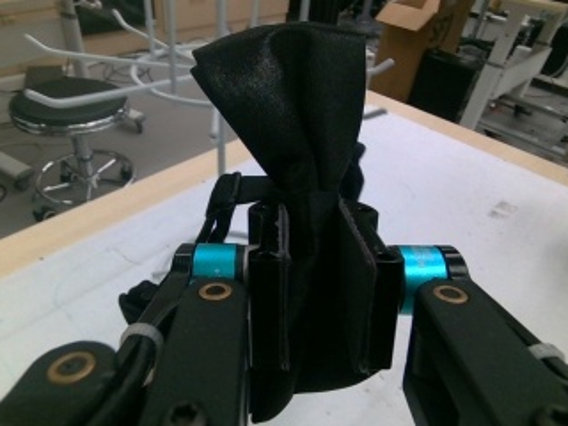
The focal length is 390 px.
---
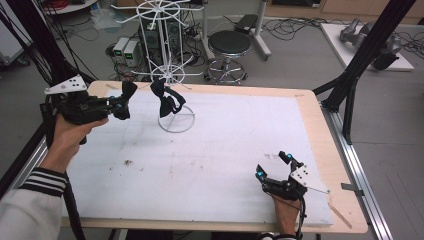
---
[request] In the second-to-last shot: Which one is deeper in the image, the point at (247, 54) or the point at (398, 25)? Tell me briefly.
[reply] The point at (398, 25) is farther.
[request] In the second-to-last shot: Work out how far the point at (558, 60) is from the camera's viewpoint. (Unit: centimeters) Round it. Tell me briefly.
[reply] Approximately 276cm.
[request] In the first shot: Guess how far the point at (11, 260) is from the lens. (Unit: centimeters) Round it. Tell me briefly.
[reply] The camera is 37cm from the point at (11, 260).
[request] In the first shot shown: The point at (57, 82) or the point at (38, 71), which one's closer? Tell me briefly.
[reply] It's the point at (57, 82).
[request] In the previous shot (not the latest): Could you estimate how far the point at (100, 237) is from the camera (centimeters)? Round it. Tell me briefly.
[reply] It's 39cm away.
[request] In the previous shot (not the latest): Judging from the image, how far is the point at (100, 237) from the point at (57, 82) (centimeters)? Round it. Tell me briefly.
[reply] 99cm or so.
